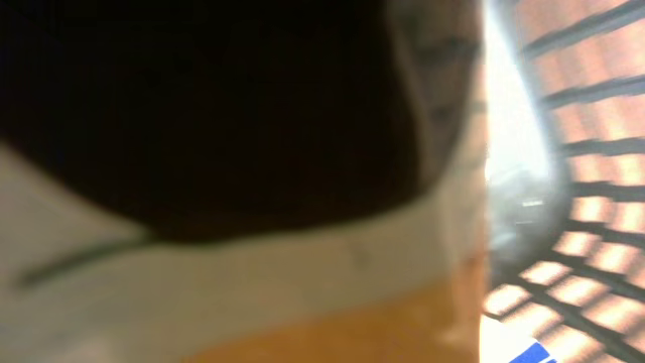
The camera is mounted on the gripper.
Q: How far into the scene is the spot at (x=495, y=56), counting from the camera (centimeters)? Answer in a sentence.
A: From the lens, the spot at (x=495, y=56) is about 21.8 cm away.
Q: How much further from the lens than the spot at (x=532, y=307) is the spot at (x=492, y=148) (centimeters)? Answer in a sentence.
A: Seen from the camera, the spot at (x=492, y=148) lies further off than the spot at (x=532, y=307) by about 3.0 cm.
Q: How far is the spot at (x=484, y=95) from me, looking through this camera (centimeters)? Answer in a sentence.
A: The spot at (x=484, y=95) appears at a camera distance of 22.3 cm.
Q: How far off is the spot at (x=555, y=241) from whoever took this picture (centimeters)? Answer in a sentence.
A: The distance from the camera to the spot at (x=555, y=241) comes out to 22.6 cm.
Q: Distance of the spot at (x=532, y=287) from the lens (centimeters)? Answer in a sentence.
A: The depth of the spot at (x=532, y=287) is 21.0 cm.
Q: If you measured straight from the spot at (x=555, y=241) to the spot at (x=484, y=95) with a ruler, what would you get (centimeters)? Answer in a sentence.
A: The 3D distance between the spot at (x=555, y=241) and the spot at (x=484, y=95) comes to 11.4 cm.
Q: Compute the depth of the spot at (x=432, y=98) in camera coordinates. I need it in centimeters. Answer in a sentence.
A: The spot at (x=432, y=98) is at a depth of 21.6 cm.
